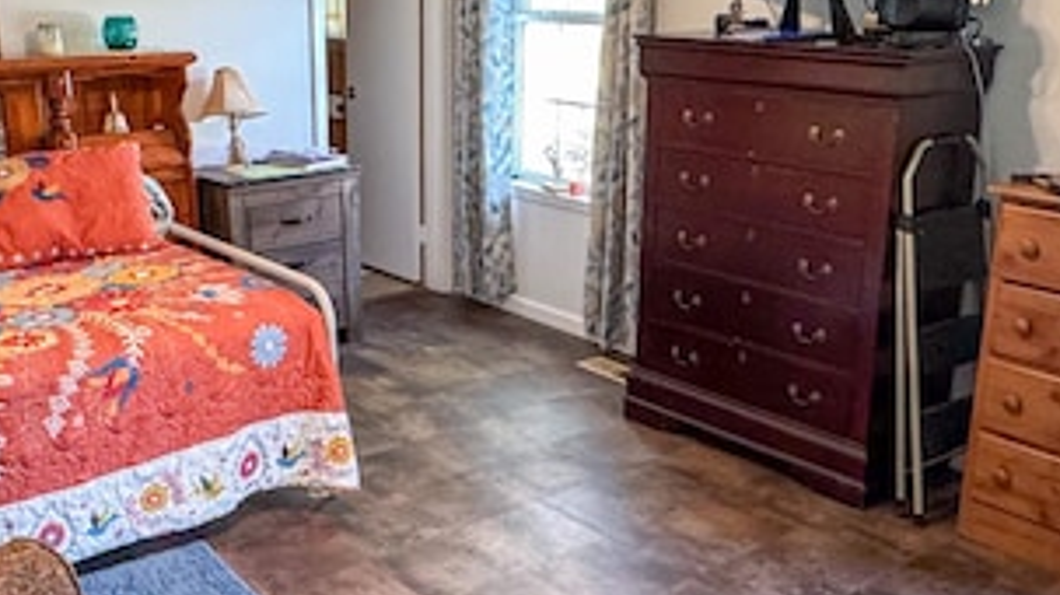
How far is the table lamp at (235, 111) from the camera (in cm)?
446.9
